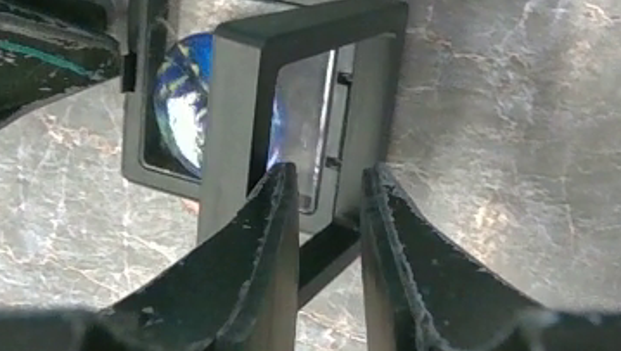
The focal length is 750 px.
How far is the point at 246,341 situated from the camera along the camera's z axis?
0.231 ft

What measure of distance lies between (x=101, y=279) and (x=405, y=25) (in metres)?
0.14

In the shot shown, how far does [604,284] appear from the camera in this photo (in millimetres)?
213

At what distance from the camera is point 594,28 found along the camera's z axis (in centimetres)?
18.9

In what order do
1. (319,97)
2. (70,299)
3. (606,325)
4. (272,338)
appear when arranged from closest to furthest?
(606,325), (272,338), (319,97), (70,299)

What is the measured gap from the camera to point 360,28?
16.8 cm

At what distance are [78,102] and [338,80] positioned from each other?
0.09m

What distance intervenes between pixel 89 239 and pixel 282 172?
13.6 centimetres

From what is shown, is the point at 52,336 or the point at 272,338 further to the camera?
the point at 272,338

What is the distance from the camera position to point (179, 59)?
0.21m

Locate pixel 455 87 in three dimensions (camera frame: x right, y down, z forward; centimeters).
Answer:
(4.0, -2.5, 20.4)

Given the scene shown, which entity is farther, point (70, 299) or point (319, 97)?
point (70, 299)

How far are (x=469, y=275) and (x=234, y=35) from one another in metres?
0.06

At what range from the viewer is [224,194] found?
0.467 ft

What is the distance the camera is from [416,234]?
0.345 feet

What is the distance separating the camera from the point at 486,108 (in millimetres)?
204

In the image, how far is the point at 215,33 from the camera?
0.13m

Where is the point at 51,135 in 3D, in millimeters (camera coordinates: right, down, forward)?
(-84, -13, 244)

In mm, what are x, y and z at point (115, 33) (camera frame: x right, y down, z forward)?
(-59, -43, 225)

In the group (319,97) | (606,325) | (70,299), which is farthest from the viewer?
(70,299)

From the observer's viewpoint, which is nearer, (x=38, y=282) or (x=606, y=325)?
(x=606, y=325)

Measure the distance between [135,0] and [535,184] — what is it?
0.13 metres
